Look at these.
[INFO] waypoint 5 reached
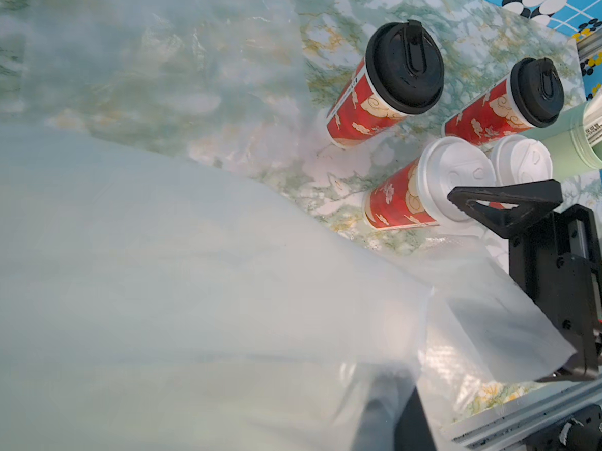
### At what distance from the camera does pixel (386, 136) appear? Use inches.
~19.6 in

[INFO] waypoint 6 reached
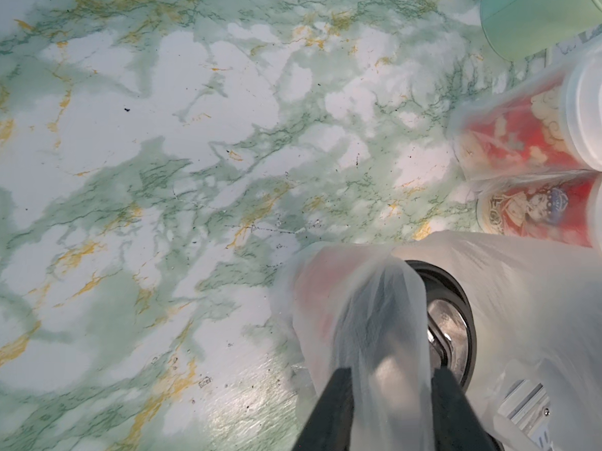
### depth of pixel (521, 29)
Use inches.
~13.8 in

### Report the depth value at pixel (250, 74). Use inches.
~12.7 in

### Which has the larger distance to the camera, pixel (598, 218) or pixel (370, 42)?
pixel (370, 42)

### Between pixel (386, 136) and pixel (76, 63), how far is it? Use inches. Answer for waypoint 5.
~14.4 in

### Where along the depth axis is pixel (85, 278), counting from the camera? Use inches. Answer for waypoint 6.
~12.0 in

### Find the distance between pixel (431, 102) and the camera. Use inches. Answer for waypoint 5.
~12.9 in

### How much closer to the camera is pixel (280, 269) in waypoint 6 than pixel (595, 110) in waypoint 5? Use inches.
3.8 in

